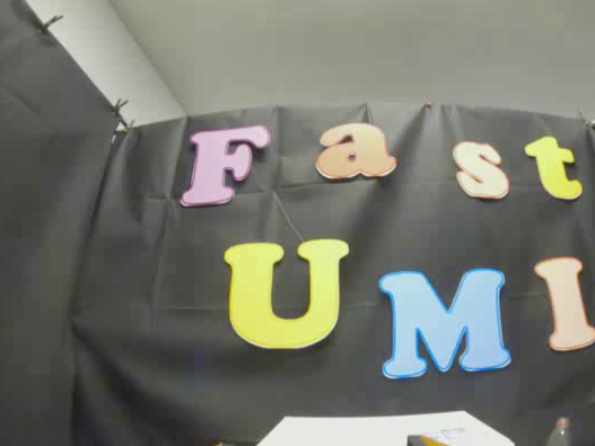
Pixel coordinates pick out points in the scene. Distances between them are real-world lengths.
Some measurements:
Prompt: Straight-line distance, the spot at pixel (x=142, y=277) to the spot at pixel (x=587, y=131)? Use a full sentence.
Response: The spot at pixel (x=142, y=277) and the spot at pixel (x=587, y=131) are 1.84 m apart.

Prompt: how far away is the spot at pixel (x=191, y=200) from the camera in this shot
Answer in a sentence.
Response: The camera's distance to the spot at pixel (x=191, y=200) comes out to 1.15 m.

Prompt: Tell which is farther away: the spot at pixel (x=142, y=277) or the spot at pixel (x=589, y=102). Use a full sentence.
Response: Seen from the camera, of the spot at pixel (x=142, y=277) and the spot at pixel (x=589, y=102) the further one is the spot at pixel (x=589, y=102).

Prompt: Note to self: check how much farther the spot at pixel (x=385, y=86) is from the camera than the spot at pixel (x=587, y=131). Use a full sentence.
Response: Measured from the camera, the spot at pixel (x=385, y=86) sits behind the spot at pixel (x=587, y=131) by 1.34 m.

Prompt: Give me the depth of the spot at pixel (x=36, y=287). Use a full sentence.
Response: The spot at pixel (x=36, y=287) lies at roughly 0.82 m from the camera.

